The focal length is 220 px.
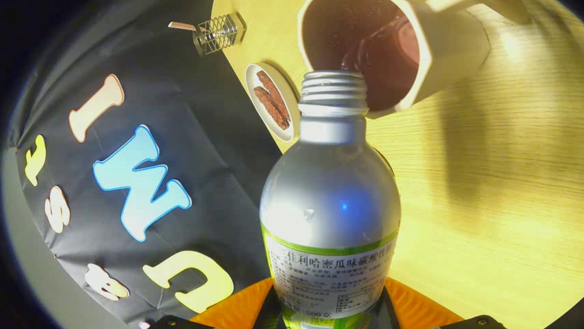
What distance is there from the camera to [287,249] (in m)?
0.08

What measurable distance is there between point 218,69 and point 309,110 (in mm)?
783

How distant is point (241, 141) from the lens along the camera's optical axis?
738mm

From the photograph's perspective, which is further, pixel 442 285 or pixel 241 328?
pixel 442 285

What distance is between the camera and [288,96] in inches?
15.74

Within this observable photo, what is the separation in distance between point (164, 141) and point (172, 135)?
0.112ft

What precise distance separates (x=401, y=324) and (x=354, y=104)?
0.366 ft

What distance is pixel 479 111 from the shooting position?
0.15 m

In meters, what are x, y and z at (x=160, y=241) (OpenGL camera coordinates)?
(-0.492, -0.291, -0.664)

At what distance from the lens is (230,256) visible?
0.72m

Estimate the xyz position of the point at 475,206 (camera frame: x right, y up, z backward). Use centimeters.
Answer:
(21.4, -5.1, -19.5)

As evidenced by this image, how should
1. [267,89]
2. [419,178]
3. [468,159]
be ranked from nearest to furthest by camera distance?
[468,159], [419,178], [267,89]

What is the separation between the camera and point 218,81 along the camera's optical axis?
2.351ft

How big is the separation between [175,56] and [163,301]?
3.593 feet

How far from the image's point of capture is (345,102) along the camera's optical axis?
0.266 feet

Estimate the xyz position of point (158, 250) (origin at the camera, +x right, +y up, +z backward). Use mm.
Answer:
(-508, -331, -660)

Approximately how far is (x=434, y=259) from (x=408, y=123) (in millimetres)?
279

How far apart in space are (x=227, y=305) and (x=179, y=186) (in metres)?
0.69

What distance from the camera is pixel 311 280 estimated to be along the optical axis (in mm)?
81

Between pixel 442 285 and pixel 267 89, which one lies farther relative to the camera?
pixel 267 89

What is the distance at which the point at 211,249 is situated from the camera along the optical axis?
27.75 inches

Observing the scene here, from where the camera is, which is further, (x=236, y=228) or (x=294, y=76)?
(x=236, y=228)

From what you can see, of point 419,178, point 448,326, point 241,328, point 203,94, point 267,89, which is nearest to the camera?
point 448,326
